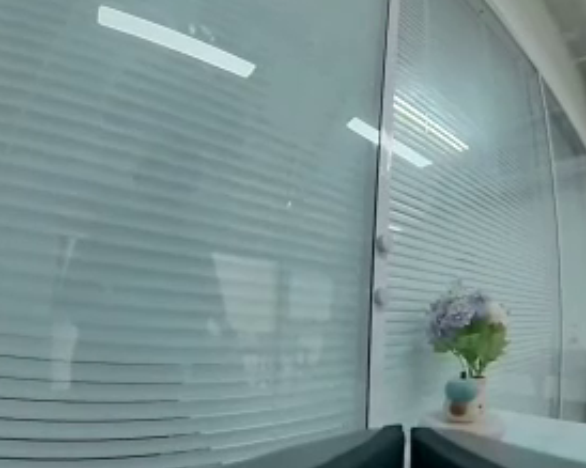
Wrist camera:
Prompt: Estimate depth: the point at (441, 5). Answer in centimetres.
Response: 86.6 centimetres or so.

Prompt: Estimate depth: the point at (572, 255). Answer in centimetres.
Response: 120.7 centimetres or so.

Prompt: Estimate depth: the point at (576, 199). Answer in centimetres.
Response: 141.4 centimetres or so.

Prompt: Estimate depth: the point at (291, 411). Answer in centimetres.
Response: 44.4 centimetres or so.

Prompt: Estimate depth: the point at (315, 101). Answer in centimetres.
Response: 55.6 centimetres or so.

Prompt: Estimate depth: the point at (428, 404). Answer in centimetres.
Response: 55.5 centimetres or so.

